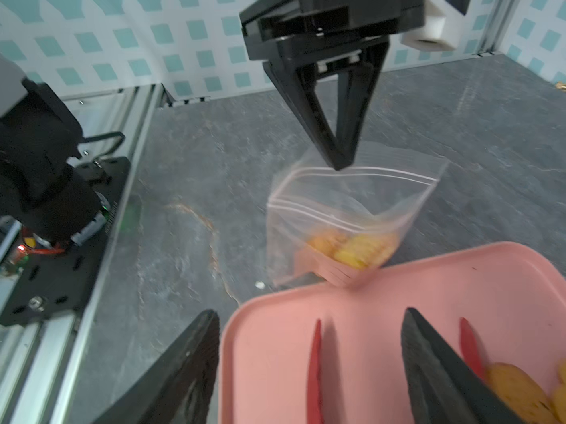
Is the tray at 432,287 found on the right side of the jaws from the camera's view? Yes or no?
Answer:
yes
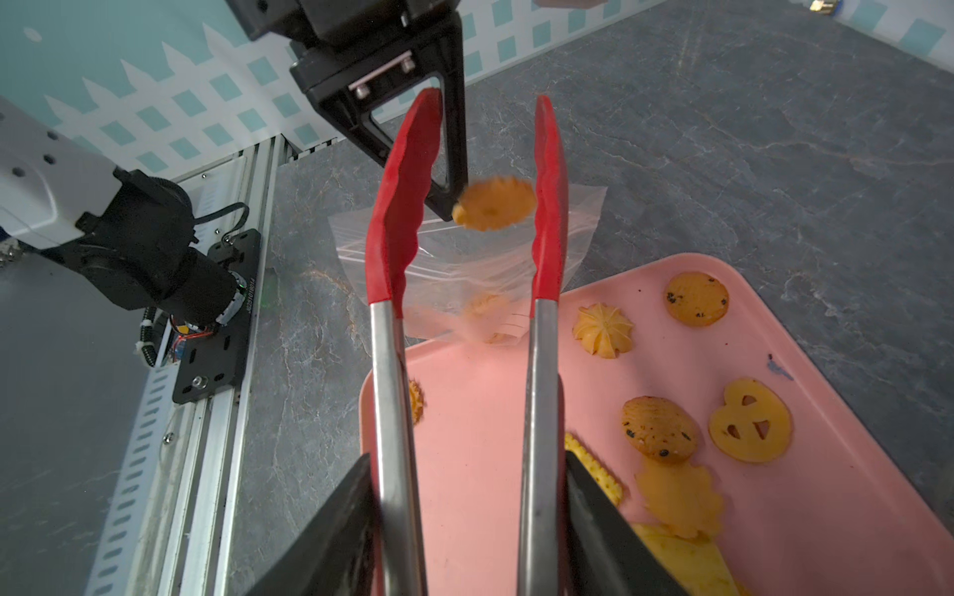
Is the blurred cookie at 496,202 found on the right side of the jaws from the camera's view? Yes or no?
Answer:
yes
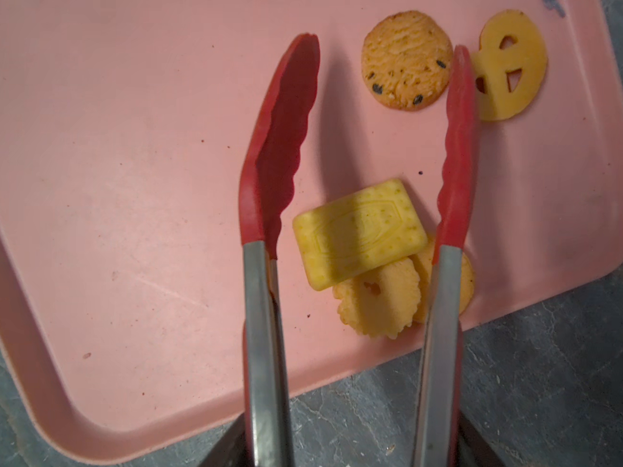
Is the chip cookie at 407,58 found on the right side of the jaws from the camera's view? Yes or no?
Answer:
yes
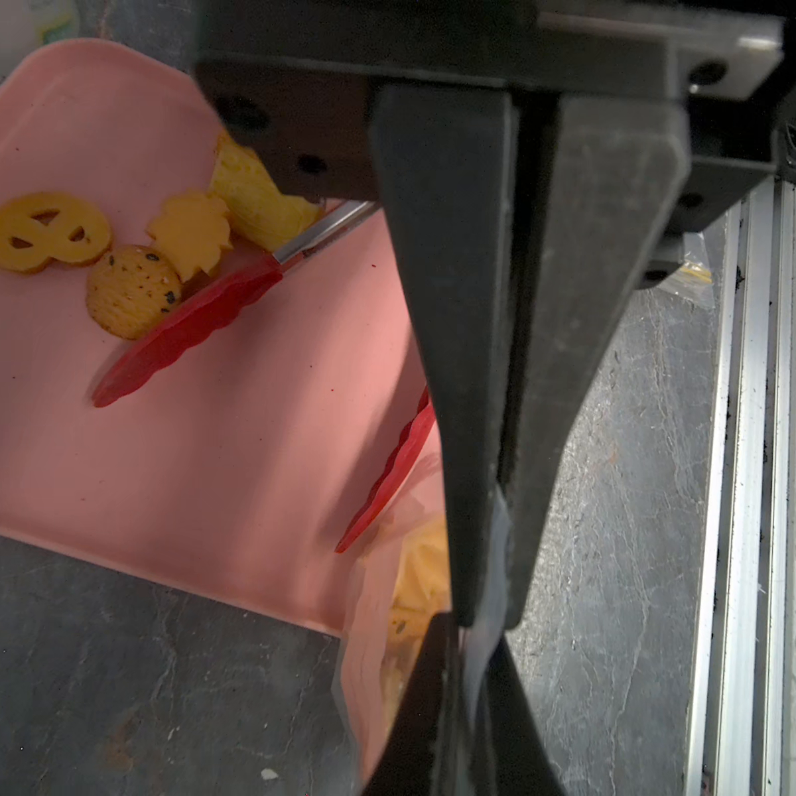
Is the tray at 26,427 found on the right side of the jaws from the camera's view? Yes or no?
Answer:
no
